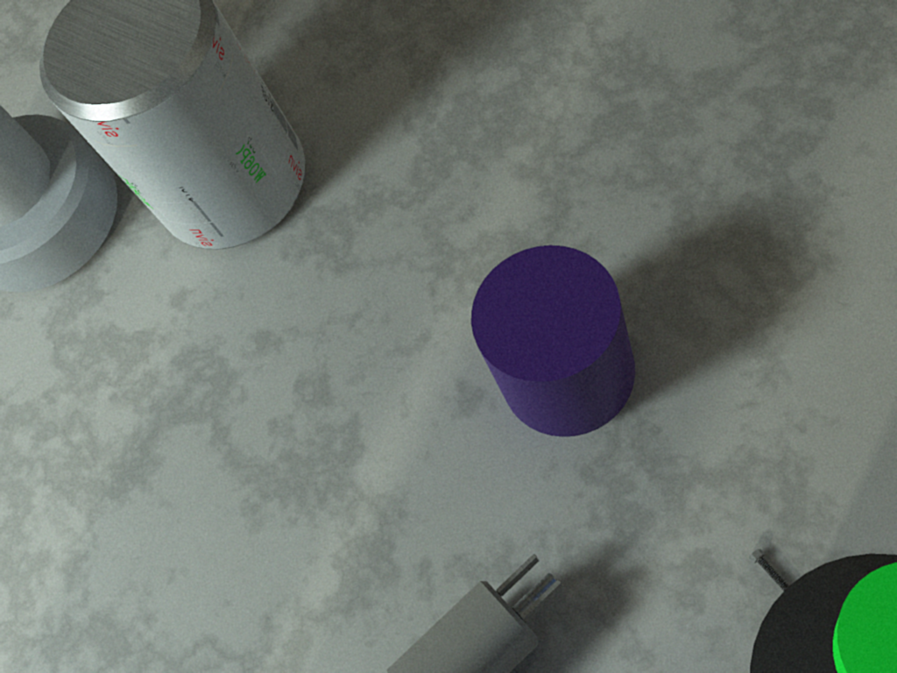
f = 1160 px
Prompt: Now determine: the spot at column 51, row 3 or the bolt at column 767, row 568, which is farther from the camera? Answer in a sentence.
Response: The spot at column 51, row 3 is the farther one.

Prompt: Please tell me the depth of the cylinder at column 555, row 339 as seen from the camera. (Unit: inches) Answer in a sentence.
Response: I'd estimate 16.1 in.

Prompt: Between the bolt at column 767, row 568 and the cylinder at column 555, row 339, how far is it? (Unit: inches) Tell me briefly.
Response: Estimated: 4.4 in.

